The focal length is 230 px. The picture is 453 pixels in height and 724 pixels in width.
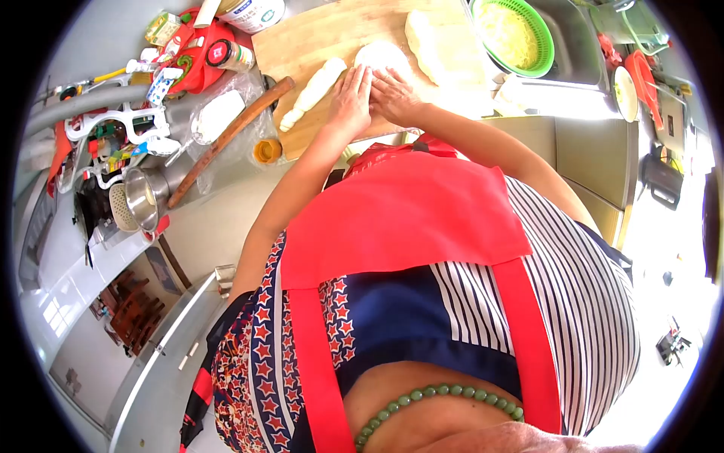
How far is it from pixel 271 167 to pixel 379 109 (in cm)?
29.5

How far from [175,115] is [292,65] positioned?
46.7 cm

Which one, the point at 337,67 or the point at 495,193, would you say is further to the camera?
the point at 337,67

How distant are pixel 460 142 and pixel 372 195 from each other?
0.217 m

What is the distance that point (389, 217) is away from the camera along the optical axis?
0.189 metres

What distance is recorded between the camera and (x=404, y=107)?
396 mm

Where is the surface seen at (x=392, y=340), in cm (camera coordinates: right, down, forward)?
(1.5, 6.9, 12.8)

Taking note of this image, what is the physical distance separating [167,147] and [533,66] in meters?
1.192

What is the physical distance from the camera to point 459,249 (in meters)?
0.153

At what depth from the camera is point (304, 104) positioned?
16.77 inches

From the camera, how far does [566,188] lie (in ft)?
0.632

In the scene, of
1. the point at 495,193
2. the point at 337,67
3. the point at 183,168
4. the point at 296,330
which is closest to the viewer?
the point at 296,330

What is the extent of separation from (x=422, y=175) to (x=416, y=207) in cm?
4.8

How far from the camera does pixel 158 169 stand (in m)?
0.534

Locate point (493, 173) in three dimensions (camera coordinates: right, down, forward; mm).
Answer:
(126, -52, 205)

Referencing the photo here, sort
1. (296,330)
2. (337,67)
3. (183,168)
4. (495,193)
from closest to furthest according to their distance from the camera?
(296,330) → (495,193) → (337,67) → (183,168)

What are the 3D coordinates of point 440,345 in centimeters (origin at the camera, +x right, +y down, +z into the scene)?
(4.2, 6.9, 11.6)

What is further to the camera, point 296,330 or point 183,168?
point 183,168

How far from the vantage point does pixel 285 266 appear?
0.190 meters

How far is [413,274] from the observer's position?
156mm

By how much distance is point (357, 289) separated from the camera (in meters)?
0.157

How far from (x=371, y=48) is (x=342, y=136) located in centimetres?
22.3
